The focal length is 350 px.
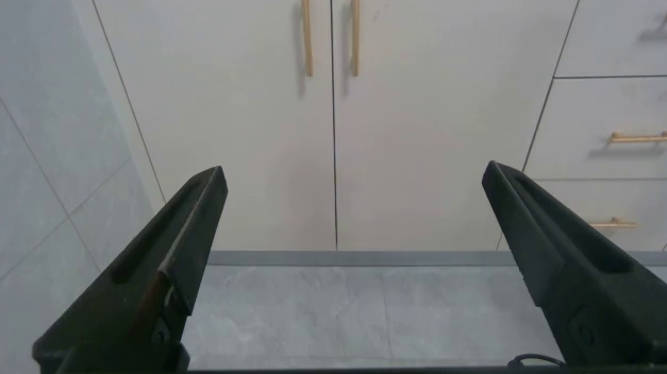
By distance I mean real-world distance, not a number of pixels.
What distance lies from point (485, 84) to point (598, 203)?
0.454 metres

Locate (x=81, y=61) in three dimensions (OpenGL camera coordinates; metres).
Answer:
(-0.456, 0.228, -0.612)

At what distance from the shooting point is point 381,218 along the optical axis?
34.12 inches

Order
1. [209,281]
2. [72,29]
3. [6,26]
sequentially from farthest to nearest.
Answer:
[209,281]
[72,29]
[6,26]

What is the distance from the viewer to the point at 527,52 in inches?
24.65

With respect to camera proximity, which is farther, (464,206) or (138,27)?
(464,206)

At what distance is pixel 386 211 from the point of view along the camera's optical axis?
85.2 centimetres

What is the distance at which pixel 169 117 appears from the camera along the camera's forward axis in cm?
71.4

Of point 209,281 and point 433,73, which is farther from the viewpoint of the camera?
point 209,281

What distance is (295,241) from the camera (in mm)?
919

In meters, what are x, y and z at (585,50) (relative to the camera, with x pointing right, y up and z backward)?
(0.460, 0.249, -0.622)

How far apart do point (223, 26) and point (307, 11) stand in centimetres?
15.5

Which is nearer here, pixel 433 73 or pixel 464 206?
pixel 433 73

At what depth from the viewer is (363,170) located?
782 mm

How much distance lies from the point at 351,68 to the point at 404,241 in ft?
1.571

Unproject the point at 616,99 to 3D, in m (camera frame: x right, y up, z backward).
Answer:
(0.561, 0.174, -0.675)

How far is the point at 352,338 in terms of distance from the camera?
847 mm

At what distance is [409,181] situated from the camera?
0.797 metres

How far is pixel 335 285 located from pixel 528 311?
0.509 m

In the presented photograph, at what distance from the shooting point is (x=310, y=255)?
100.3 cm

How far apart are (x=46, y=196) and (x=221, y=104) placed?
0.336 meters

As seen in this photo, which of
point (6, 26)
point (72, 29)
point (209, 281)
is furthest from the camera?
point (209, 281)
